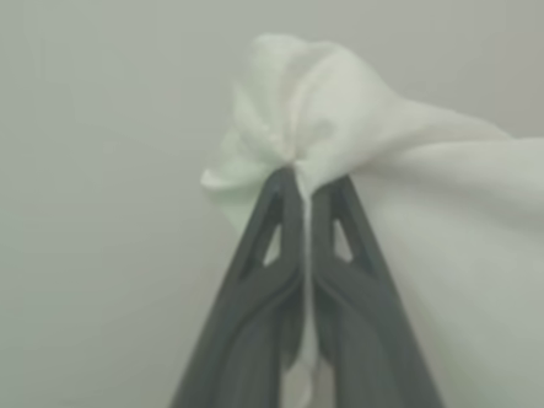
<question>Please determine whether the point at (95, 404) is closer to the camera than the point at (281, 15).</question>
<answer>no</answer>
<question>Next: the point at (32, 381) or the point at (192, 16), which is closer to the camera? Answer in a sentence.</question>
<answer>The point at (192, 16) is closer.</answer>
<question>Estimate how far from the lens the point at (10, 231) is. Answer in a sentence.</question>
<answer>That's 40.9 cm.</answer>
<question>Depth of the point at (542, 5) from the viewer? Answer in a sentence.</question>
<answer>I'd estimate 37.2 cm.</answer>
